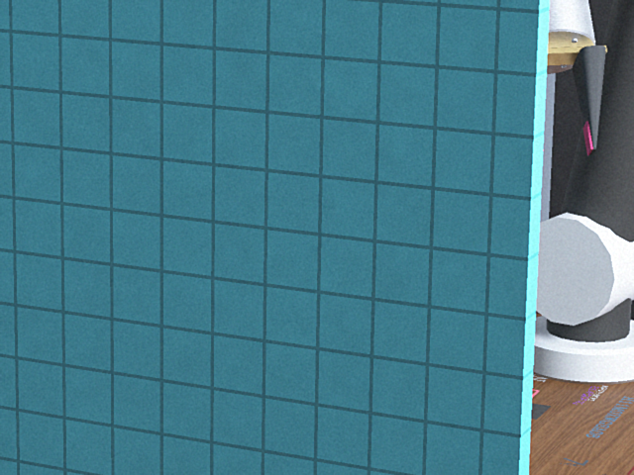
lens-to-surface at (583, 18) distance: 6 feet.
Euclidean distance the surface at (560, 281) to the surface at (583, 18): 1 foot.
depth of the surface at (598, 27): 12 feet.
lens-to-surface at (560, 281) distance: 6 feet.
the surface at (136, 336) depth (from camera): 5 feet.
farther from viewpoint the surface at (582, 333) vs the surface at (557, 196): The surface at (557, 196).
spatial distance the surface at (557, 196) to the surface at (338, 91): 8 feet.
